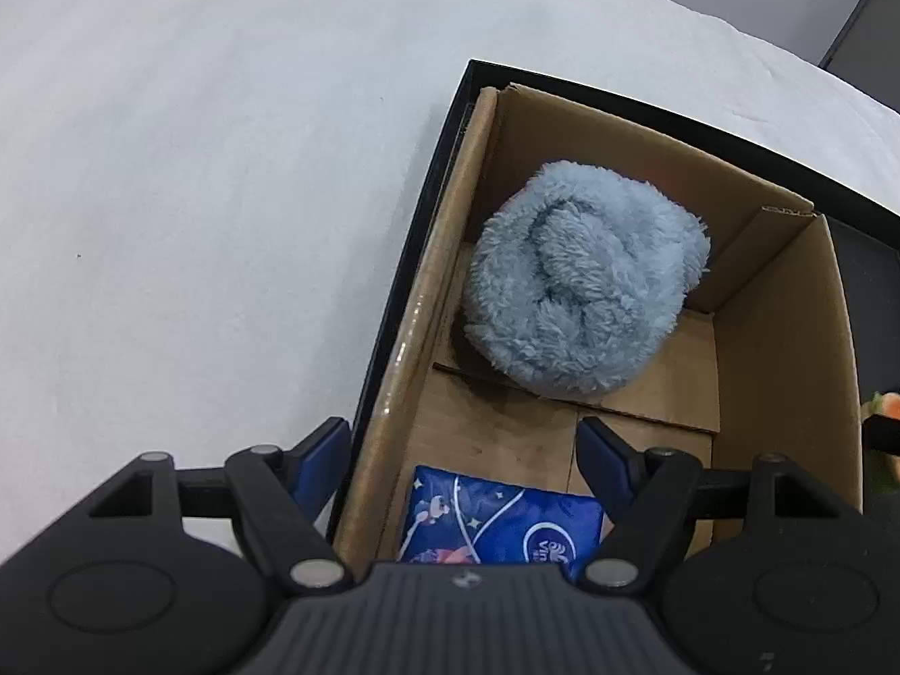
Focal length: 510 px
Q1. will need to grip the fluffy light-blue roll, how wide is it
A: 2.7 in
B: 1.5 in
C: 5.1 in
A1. A

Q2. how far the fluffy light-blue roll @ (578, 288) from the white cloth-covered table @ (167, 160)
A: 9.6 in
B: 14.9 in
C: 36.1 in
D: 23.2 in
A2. A

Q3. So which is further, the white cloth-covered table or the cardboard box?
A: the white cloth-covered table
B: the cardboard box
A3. A

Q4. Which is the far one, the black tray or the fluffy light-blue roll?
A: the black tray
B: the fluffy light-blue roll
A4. A

